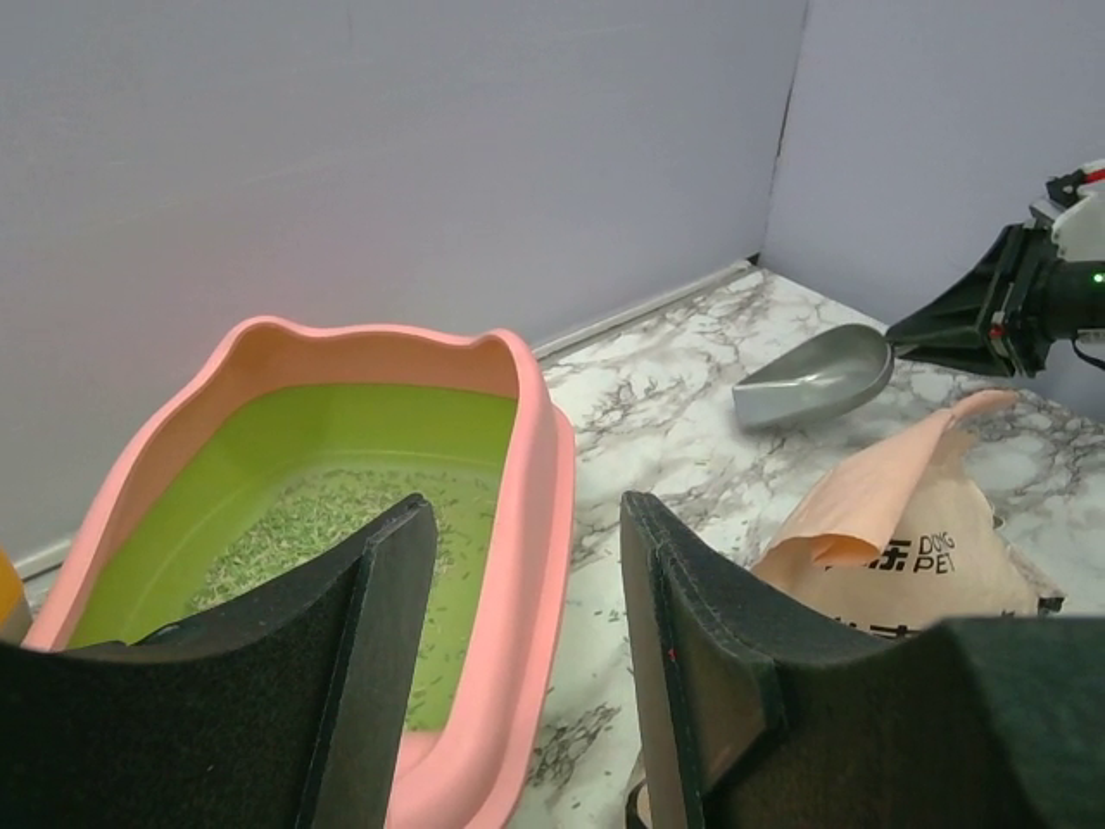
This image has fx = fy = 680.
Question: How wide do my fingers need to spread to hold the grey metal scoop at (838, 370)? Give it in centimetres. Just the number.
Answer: 7

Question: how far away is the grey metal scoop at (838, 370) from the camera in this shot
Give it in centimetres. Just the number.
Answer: 60

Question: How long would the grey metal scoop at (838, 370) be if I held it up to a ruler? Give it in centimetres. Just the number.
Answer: 14

